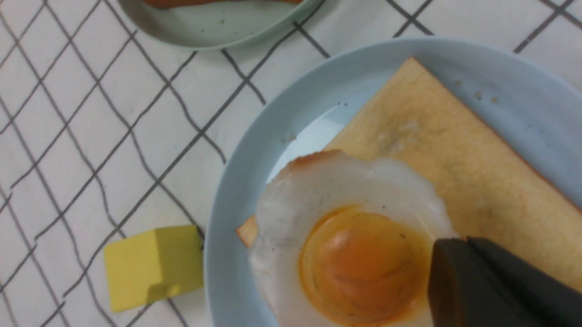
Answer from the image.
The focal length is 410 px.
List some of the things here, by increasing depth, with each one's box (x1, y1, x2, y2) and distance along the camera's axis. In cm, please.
1. toast slice: [326, 58, 582, 291], 16.2 cm
2. light blue plate: [205, 38, 582, 327], 17.2 cm
3. toast slice: [236, 215, 257, 248], 20.6 cm
4. yellow cube: [104, 225, 203, 312], 21.1 cm
5. pale green dish: [119, 0, 322, 51], 24.9 cm

